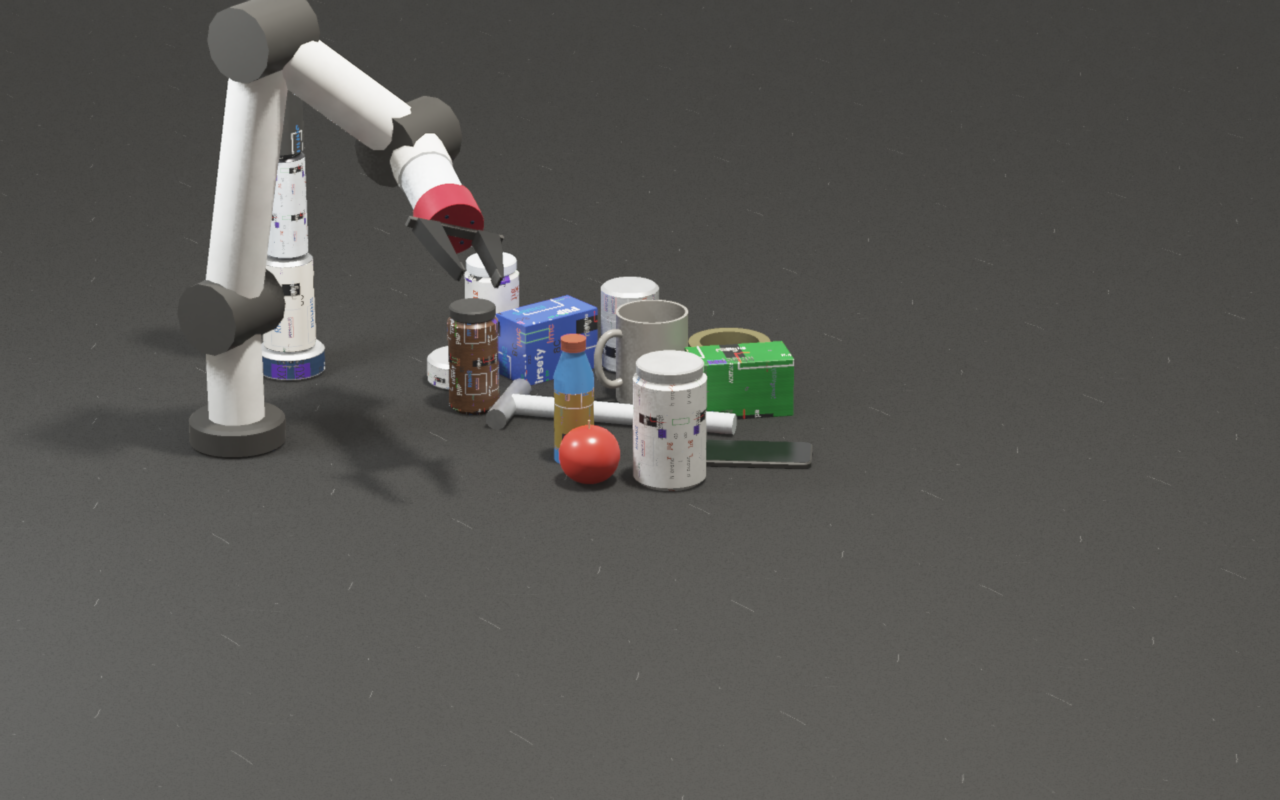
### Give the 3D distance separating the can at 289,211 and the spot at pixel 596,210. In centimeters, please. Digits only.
83

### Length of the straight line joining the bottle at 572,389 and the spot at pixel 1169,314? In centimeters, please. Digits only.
96

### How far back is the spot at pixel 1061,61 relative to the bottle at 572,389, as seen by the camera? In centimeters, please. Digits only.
176

